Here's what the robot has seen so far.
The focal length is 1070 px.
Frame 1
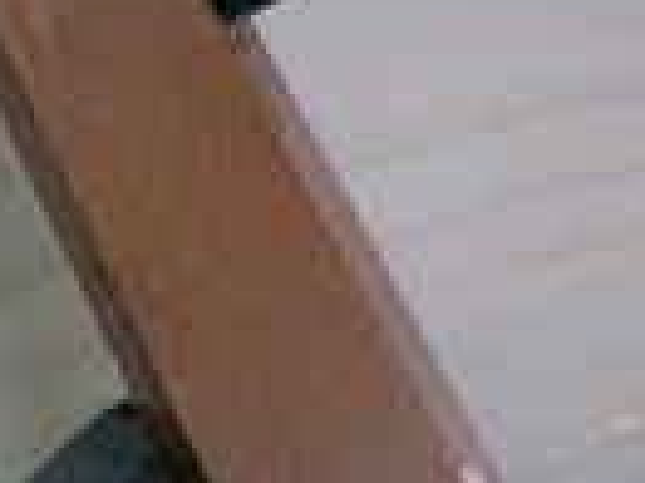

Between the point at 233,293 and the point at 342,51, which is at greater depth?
the point at 342,51
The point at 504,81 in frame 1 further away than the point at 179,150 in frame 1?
yep
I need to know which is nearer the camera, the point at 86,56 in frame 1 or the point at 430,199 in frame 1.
the point at 86,56 in frame 1
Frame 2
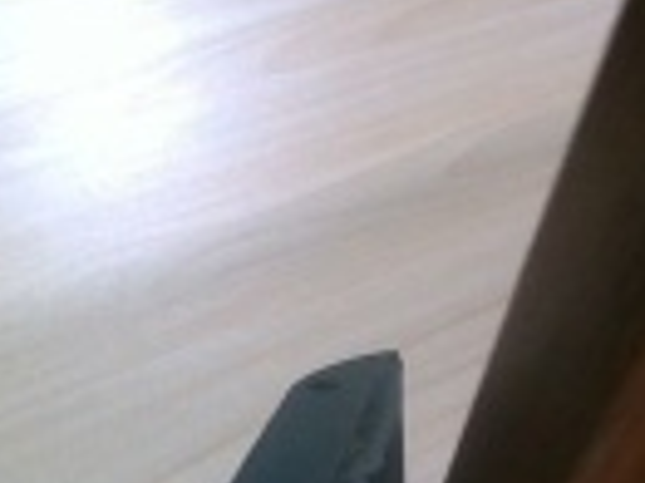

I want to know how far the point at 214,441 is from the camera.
around 25.2 cm
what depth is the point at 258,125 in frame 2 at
around 33.8 cm
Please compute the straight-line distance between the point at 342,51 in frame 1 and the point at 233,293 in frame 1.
around 9.1 cm
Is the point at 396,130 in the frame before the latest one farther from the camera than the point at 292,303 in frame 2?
nope
